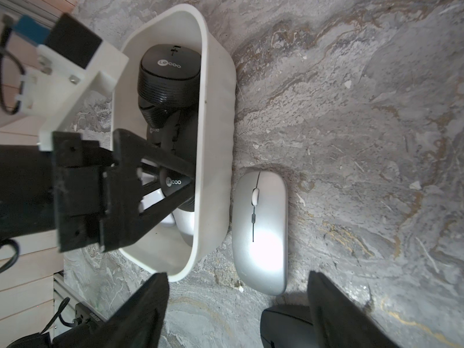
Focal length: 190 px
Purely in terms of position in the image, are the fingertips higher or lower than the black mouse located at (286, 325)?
higher

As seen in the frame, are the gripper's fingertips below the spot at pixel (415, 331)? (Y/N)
N

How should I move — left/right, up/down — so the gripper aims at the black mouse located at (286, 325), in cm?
3.9 to the right and 9.4 down

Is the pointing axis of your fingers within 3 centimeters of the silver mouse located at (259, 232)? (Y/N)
N

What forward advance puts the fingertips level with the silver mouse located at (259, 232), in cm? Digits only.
7.3

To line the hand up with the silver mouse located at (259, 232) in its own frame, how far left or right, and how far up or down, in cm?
1.8 to the right and 3.8 down

